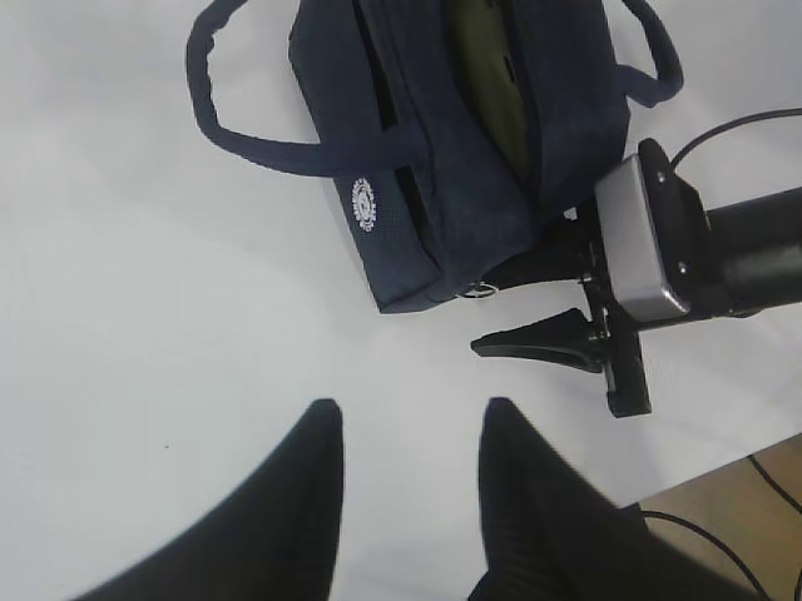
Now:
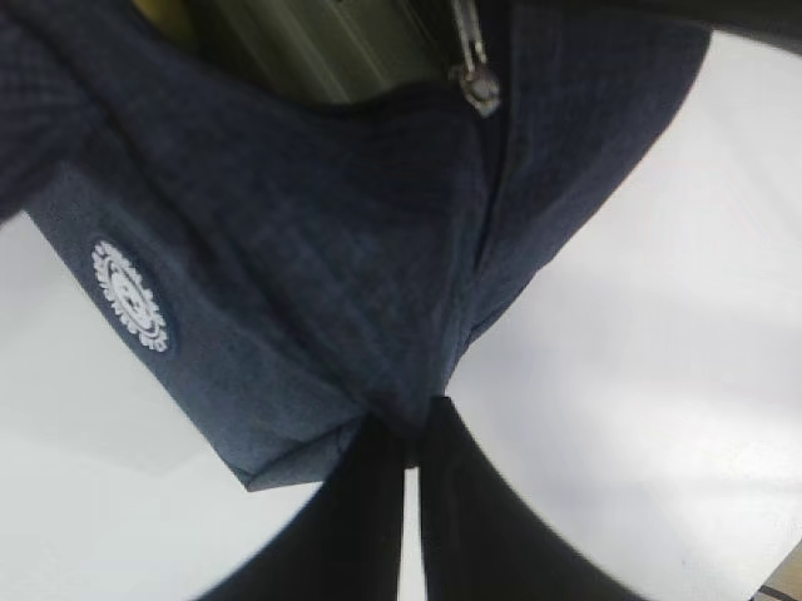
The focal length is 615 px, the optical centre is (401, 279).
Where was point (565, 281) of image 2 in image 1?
hidden
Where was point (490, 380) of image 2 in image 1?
[535, 304]
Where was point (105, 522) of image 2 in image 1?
[316, 313]
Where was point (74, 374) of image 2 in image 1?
[317, 237]
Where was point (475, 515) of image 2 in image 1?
on the gripper
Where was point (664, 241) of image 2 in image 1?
hidden
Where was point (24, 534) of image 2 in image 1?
[279, 306]
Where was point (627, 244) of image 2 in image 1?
hidden
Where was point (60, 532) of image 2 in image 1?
[295, 311]
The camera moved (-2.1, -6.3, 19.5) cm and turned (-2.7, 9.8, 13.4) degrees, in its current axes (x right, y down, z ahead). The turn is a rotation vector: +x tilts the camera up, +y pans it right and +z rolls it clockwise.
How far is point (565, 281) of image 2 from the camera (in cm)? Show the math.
Same point in image 1: hidden, so can't triangulate
Estimated depth ≈ 29.7 cm
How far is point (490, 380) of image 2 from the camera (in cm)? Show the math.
Same point in image 1: (535, 304)
Lens distortion: small
With the camera's turn undone = (535, 304) rotated by (2.7, -9.8, -13.4) degrees = (427, 256)
Disparity in y = 256 - 380 = -124 px
Pixels from centre = 256 - 279 = -23 px
Depth = (focal length * move down - pixels from centre * move ahead) / disparity = (615 * (-6.3) - (-23) * 19.5) / (-124) = (-3874.5 - (-448.5)) / (-124) = -3426 / (-124) = 27.6 cm
